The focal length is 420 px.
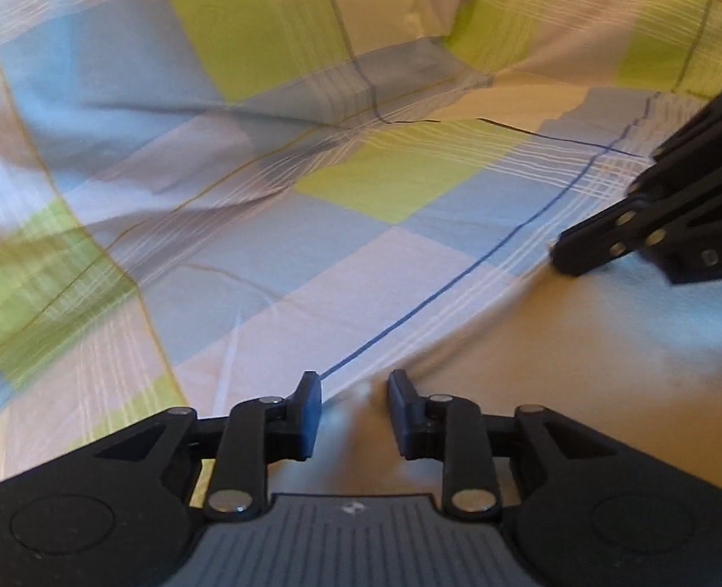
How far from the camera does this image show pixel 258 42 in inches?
13.19

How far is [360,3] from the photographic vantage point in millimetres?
393

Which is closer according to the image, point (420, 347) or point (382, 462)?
point (382, 462)

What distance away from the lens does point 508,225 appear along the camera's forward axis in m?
0.237

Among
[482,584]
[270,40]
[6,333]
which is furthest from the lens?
[270,40]

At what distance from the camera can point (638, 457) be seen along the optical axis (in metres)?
0.063

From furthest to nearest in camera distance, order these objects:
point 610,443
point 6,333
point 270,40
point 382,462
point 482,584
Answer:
point 270,40 > point 6,333 > point 382,462 > point 610,443 > point 482,584

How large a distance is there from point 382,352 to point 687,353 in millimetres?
132

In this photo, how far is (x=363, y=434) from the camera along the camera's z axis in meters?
0.149

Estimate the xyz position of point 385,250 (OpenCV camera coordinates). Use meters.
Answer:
(0.015, -0.026, 0.253)

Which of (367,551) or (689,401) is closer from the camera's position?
(367,551)

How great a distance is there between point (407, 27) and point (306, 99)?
0.619ft

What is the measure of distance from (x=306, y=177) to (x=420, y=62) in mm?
242

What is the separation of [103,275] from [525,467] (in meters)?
0.333

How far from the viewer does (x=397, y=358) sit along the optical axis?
17.9 cm

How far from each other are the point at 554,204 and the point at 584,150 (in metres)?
0.085

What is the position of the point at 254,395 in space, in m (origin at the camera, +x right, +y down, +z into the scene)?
(-0.050, 0.049, 0.189)

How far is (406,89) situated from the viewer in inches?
18.35

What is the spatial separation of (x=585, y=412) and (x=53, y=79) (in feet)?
1.266

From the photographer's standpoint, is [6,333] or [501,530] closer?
[501,530]

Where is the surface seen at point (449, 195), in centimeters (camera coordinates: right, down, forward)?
(6.3, -6.9, 28.3)

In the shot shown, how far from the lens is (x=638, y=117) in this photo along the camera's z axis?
29.2cm

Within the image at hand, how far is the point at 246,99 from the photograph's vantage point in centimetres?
34.2
